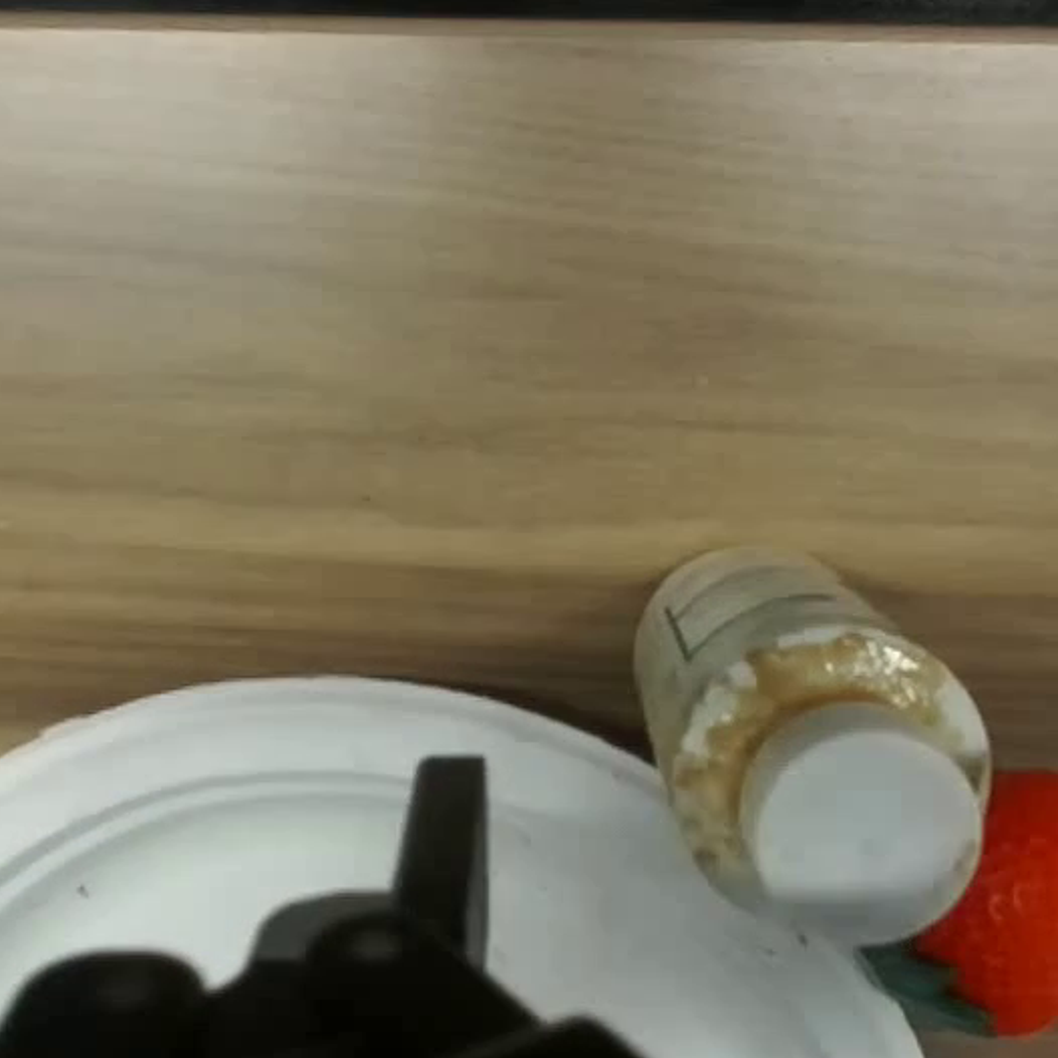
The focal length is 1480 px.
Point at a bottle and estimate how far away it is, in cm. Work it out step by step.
Pixel: (811, 717)
Opposite edges: (702, 872), (898, 632)
Size in pixels = sqrt((898 - 702)^2 + (872 - 632)^2) = 310 px
True size: about 3.9 cm
Distance from the camera = focal length * true size / size in pixels = 1480 * 3.9 / 310 = 18.6 cm
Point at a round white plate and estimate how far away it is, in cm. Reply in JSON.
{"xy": [194, 807], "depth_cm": 25.6}
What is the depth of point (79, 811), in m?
0.248
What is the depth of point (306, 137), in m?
0.244
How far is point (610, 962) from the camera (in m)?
0.271
